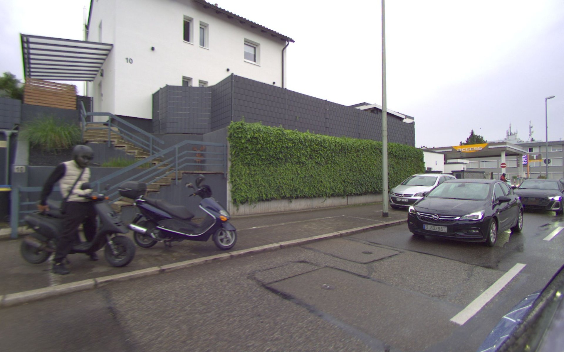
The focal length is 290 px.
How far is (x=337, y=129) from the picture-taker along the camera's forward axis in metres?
13.7

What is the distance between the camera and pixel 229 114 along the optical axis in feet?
33.6

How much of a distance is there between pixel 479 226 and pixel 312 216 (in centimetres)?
478

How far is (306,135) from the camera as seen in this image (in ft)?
37.2

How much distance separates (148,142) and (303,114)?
20.3 feet

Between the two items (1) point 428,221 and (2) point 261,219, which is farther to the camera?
(2) point 261,219

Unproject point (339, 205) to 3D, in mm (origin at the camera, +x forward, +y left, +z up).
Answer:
(12706, -2661, -1385)

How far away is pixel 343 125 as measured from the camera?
14.1 metres

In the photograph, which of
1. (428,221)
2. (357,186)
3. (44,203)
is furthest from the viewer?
(357,186)

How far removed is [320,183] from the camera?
11.9 metres

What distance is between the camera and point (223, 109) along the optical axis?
10.7m

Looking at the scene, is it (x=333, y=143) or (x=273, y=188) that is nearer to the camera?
(x=273, y=188)

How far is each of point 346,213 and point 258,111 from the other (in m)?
4.84

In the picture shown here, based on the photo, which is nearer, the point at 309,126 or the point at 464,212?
the point at 464,212

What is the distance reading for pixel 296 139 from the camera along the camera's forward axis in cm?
1095

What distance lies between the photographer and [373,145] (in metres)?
14.4

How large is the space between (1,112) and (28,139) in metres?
1.77

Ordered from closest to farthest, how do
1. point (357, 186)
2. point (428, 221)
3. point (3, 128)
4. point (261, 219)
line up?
point (428, 221) → point (261, 219) → point (3, 128) → point (357, 186)

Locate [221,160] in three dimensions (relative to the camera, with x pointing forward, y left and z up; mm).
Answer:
(9803, 1906, 412)

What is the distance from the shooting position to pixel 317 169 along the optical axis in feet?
38.6

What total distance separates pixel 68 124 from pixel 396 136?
16249mm

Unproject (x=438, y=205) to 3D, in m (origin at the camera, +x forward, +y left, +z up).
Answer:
(6.69, -3.68, -0.72)

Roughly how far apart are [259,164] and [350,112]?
21.9 feet
